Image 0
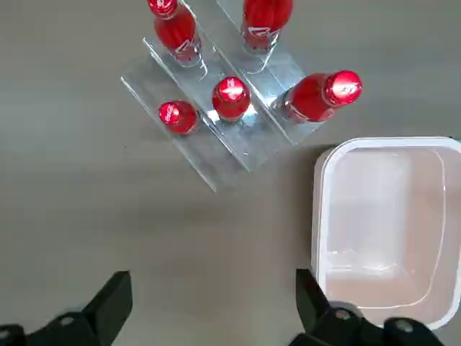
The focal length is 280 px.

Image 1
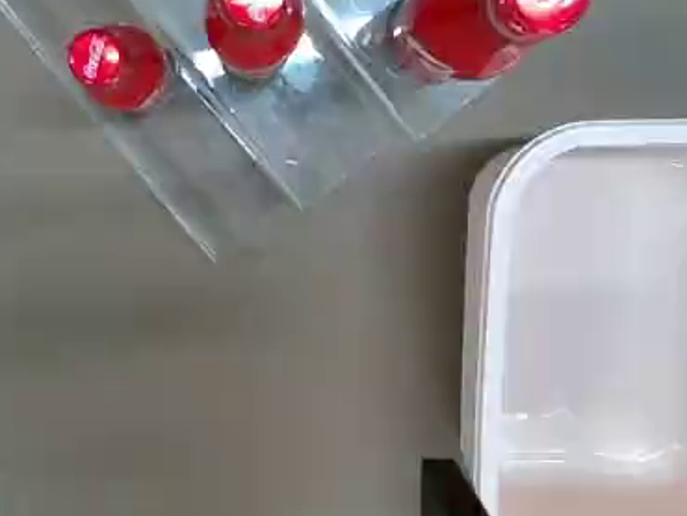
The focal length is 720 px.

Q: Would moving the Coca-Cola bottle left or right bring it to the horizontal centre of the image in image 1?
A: left
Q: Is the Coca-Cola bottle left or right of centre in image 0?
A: right
